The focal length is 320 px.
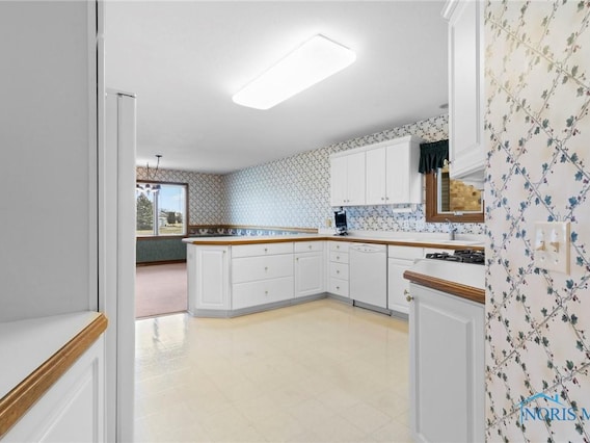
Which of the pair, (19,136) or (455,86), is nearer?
(19,136)

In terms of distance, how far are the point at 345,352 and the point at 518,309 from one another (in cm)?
201

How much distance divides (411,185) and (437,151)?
49 cm

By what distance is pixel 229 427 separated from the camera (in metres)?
1.70

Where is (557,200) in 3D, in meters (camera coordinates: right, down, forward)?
(0.61, -0.05, 0.73)

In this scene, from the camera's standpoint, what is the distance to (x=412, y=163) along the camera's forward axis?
3.95m

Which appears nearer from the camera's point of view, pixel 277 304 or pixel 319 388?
pixel 319 388

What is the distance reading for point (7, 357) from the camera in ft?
1.88

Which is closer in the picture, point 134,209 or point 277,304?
point 134,209

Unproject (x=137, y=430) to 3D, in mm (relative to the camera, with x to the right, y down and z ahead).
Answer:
(-835, 1106, 1698)

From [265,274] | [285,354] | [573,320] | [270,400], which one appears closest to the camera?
[573,320]

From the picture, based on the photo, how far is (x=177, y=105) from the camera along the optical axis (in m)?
3.66

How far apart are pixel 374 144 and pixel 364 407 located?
133 inches

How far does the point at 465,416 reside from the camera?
1.17m

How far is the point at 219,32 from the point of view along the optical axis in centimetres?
219

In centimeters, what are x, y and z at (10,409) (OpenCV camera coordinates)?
(-40, 26, 45)

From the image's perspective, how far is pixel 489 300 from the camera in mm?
1020

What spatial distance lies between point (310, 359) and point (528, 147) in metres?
2.20

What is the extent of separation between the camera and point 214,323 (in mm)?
3439

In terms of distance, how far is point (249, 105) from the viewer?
3255mm

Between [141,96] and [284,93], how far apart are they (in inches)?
62.0

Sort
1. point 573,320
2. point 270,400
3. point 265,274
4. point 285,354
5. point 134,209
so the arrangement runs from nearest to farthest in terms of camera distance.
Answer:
point 573,320 → point 134,209 → point 270,400 → point 285,354 → point 265,274

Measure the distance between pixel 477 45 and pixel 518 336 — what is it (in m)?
1.12
